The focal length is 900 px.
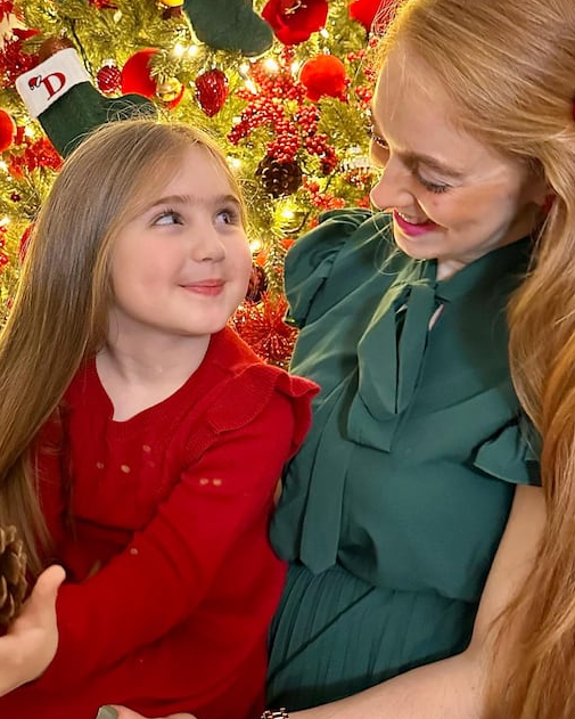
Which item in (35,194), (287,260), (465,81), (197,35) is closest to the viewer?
(465,81)

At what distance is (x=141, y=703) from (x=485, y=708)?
1.17ft

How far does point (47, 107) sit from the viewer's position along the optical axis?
135 cm

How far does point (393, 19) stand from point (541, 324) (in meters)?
0.43

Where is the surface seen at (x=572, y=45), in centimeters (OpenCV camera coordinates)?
(29, -32, 93)

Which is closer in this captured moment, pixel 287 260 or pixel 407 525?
pixel 407 525

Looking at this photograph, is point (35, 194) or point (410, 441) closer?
point (410, 441)

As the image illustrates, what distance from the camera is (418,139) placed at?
970 mm

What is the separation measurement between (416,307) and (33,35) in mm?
1376

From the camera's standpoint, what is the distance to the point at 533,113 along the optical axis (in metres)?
0.93

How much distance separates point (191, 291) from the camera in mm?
1003

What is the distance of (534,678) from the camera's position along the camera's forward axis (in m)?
0.89

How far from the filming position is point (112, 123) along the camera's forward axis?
1111 millimetres

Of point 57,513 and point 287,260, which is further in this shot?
point 287,260

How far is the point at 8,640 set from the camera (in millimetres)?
756

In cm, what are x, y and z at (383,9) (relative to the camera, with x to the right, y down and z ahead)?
(14, -50, 129)

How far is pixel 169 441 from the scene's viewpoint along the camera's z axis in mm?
1025

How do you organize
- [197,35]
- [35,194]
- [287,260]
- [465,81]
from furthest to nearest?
[35,194] > [197,35] > [287,260] > [465,81]

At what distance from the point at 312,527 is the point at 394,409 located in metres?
0.17

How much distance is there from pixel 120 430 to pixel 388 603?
0.37 metres

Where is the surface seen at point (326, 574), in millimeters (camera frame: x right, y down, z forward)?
(46, 258, 1073)

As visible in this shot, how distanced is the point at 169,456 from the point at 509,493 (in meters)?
0.38

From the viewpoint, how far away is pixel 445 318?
3.50ft
